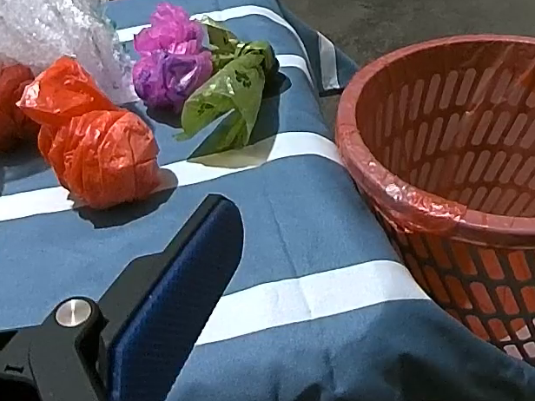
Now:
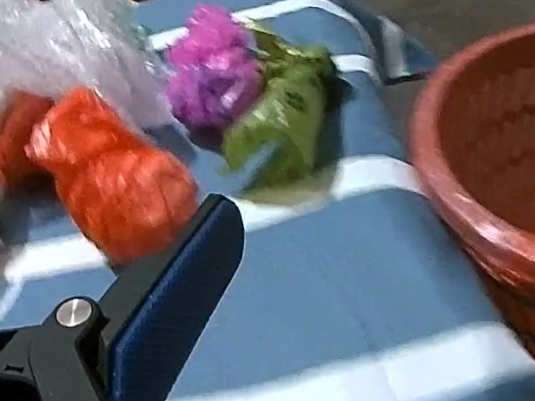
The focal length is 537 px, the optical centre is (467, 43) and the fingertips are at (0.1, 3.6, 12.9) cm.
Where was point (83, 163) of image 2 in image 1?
[66, 117]
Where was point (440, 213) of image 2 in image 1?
[354, 177]
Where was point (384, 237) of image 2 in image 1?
[307, 192]
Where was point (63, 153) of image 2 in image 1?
[50, 106]
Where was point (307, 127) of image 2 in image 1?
[250, 100]
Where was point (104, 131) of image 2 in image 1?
[84, 93]
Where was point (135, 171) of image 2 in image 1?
[109, 126]
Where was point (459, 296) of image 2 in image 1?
[366, 239]
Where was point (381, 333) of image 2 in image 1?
[302, 264]
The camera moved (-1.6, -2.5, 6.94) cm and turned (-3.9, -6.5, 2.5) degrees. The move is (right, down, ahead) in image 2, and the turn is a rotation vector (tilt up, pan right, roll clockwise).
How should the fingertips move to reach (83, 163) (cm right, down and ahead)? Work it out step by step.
Same point in image 1: (66, 117)
Lens distortion: too large to triangulate
Depth: about 22.2 cm
Right of the camera: about -20.0 cm
Down from the camera: about 6.3 cm
From the fingertips = (right, down, depth) - fingertips = (-20.0, 6.3, 22.2) - (0.1, 3.6, 12.9) = (-20.1, 2.7, 9.3) cm
Between the fingers? no
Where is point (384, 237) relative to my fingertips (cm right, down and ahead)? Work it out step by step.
Same point in image 1: (307, 192)
Lens distortion: large, but it has little effect on this depth
With the camera's turn undone = (307, 192) rotated by (3.9, 6.5, -2.5) degrees = (379, 155)
Shift in y = 155 - 237 = -82 px
Pixels from centre = 155 - 43 = 112 px
Depth = (focal length * move down - pixels from centre * move ahead) / shift = (537 * (-2.5) - 112 * 6.94) / (-82) = (-1342.5 - 777.28) / (-82) = -2119.78 / (-82) = 25.9 cm
Right of the camera: about -4.2 cm
Down from the camera: about 9.9 cm
From the fingertips = (right, down, depth) - fingertips = (-4.2, 9.9, 25.9) - (0.1, 3.6, 12.9) = (-4.3, 6.3, 13.0) cm
Between the fingers? no
